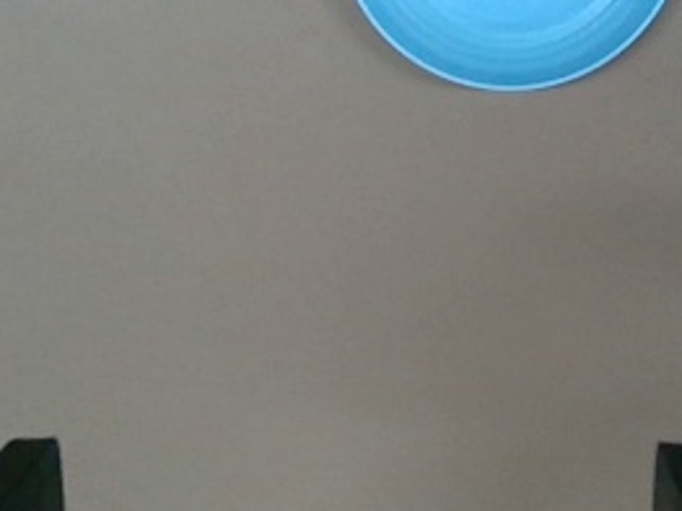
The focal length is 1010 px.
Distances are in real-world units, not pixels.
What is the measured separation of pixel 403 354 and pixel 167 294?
0.15m

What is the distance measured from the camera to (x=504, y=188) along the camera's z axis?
2.010 feet

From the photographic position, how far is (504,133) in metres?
0.60

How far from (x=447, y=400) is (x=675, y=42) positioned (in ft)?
0.87

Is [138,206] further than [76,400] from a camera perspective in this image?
No

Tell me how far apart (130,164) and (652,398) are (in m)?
0.36

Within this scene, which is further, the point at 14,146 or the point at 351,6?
the point at 14,146

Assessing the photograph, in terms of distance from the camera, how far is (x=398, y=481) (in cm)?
67.7

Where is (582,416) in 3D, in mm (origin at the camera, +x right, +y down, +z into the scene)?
(154, 102, 649)

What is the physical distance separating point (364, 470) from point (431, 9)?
0.991ft

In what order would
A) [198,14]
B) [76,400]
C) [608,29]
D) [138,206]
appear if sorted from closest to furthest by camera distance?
[608,29], [198,14], [138,206], [76,400]

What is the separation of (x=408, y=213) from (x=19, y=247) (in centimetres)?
24.9

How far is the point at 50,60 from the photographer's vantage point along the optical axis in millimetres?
624

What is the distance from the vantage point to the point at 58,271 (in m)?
0.66

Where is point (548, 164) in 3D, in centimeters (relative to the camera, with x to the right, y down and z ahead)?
(12.7, -5.5, 60.5)

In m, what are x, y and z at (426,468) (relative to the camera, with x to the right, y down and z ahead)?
(0.057, 0.136, 0.672)

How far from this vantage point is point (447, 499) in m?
0.68

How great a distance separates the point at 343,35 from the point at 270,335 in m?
0.20

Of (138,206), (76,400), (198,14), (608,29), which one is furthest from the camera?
(76,400)

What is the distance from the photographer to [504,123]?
1.973 feet

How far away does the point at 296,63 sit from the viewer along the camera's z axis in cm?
60.6

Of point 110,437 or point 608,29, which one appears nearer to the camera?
point 608,29

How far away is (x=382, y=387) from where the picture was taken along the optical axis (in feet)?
2.16
